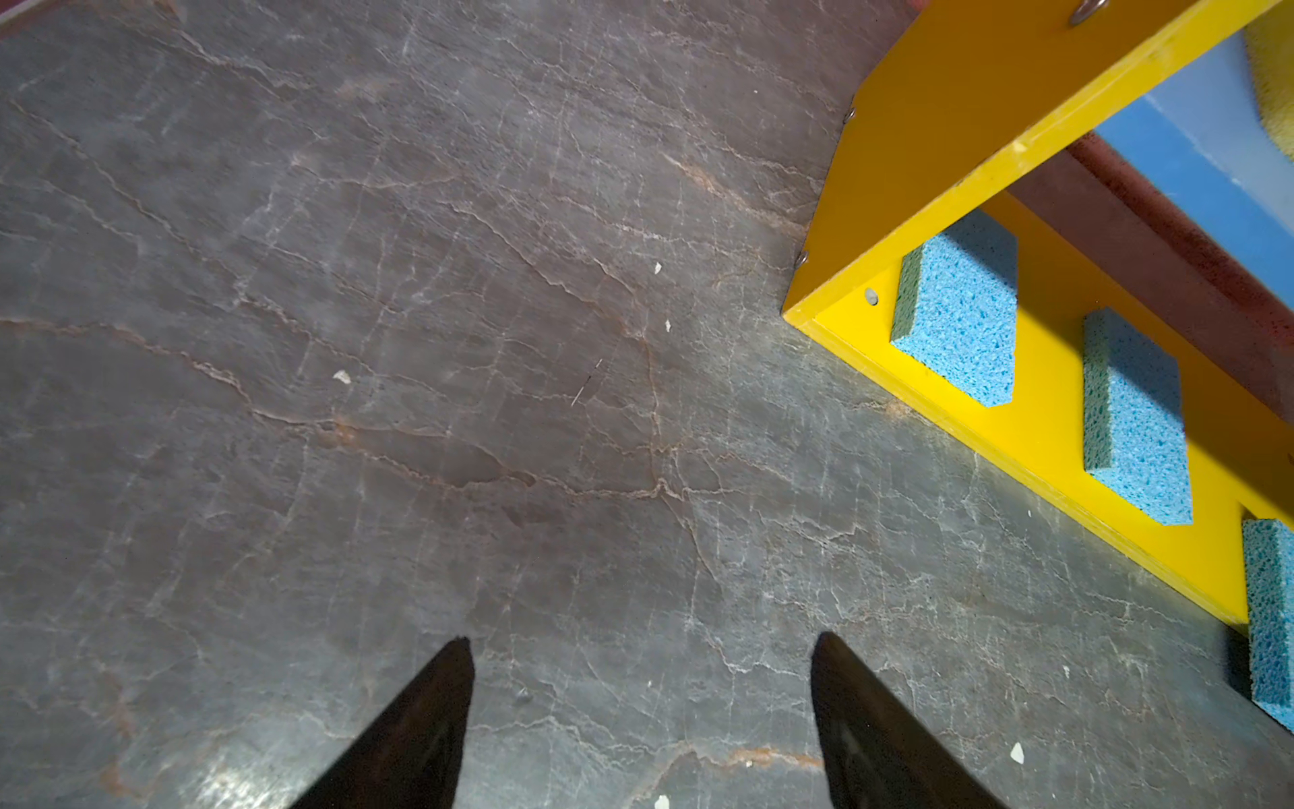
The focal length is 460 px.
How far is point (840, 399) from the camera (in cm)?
24.8
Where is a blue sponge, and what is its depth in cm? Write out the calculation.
Location: (1134, 433)
Endpoints: (1122, 318), (1140, 510)
Span in the image = sqrt((1140 - 1122)^2 + (510 - 318)^2) = 193 px
Actual span ≈ 12.5 cm
Distance from the camera = focal length * actual span / span in the image = 460 * 12.5 / 193 = 29.8 cm
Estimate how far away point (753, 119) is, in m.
0.283
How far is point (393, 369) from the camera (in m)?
0.176
